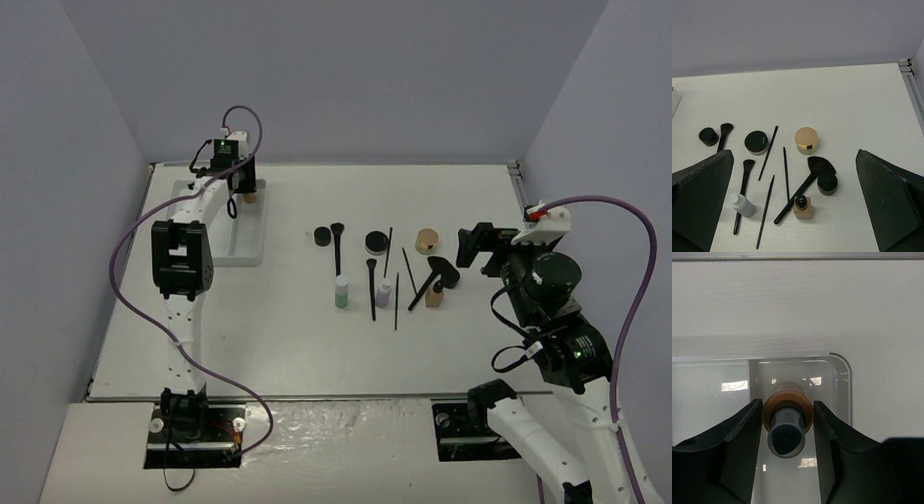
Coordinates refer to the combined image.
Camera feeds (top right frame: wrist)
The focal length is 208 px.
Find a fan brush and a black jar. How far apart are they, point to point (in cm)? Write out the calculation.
Fan brush: pixel (807, 181), depth ≈ 48.1 cm
Black jar: pixel (827, 183), depth ≈ 44.9 cm
Gap across the image ≈ 4.1 cm
Depth gap = 48.1 − 44.9 = 3.2 cm
Distance = √(gap across the image² + depth gap²) = √(4.1² + 3.2²) = 5.2 cm
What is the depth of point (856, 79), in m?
0.654
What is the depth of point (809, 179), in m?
0.483
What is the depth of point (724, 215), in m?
0.467
